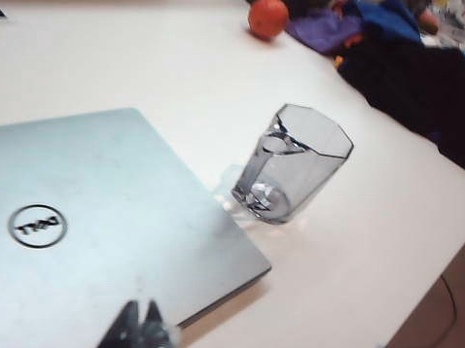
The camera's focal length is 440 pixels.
- L/R of the laptop at (54, 222) w.r.t. gripper: Left.
- the laptop at (54, 222) forward offset from the fingertips along the tool axis: 19.7 centimetres.
